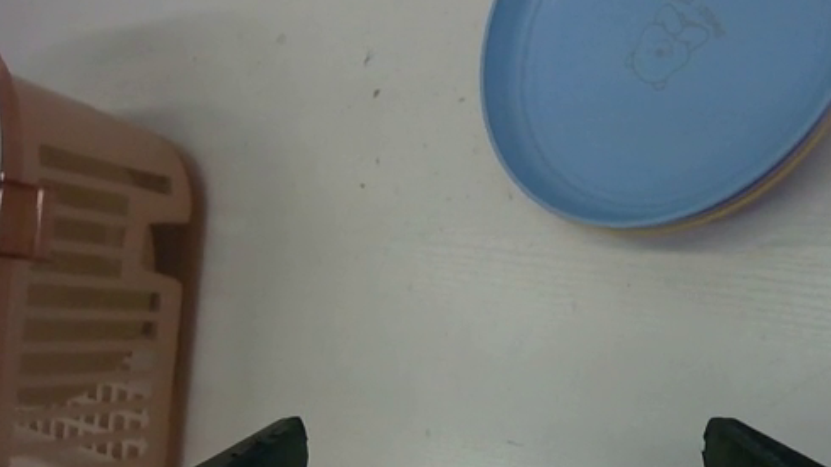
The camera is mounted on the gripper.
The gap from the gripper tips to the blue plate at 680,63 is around 24.9 cm.
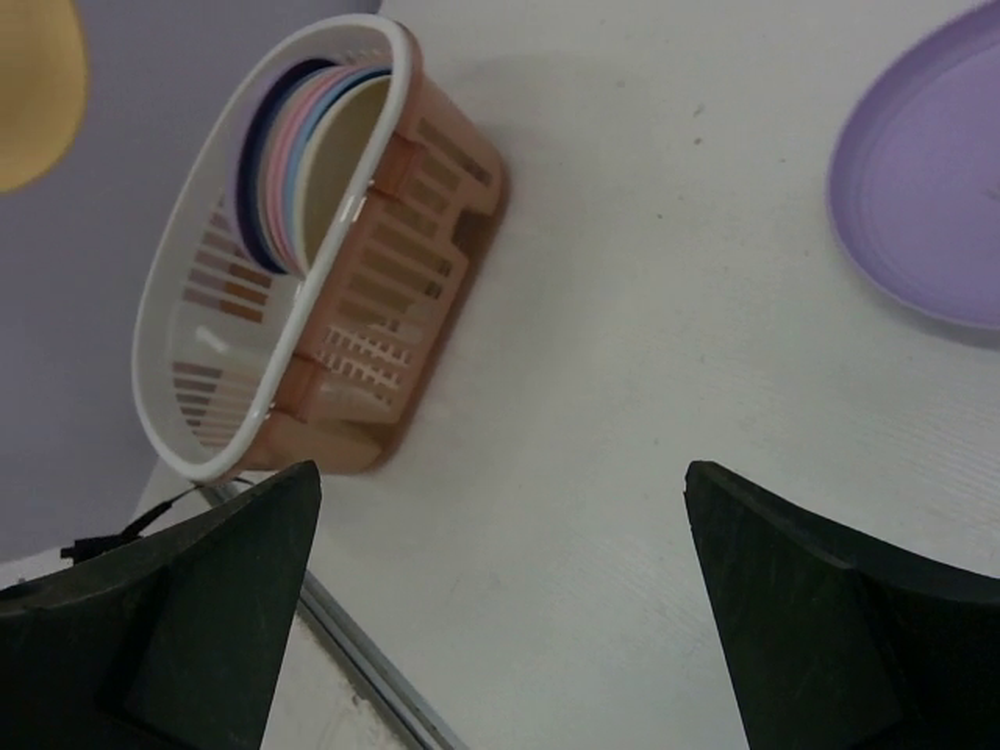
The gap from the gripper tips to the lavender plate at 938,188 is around 34.4 cm.
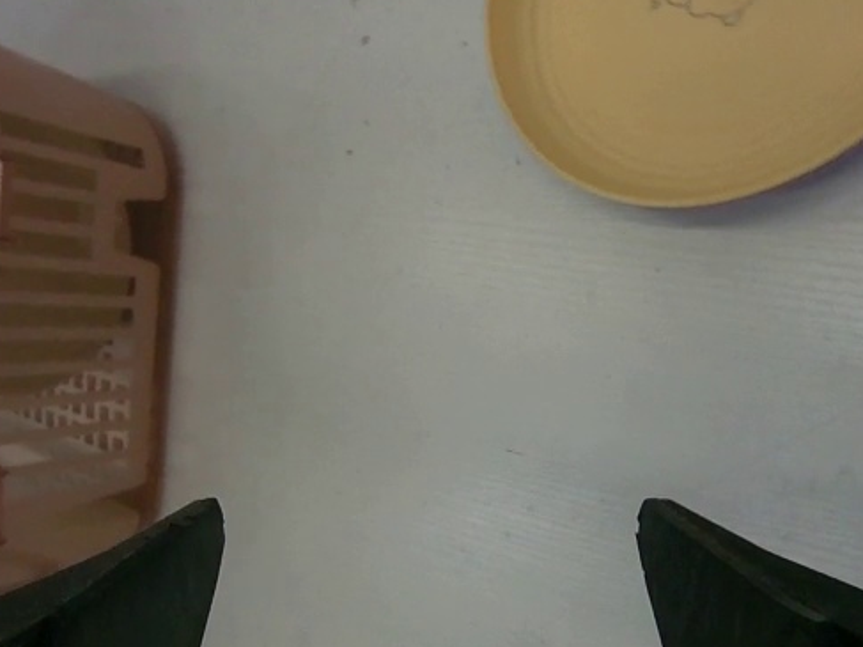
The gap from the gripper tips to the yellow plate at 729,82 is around 23.4 cm.
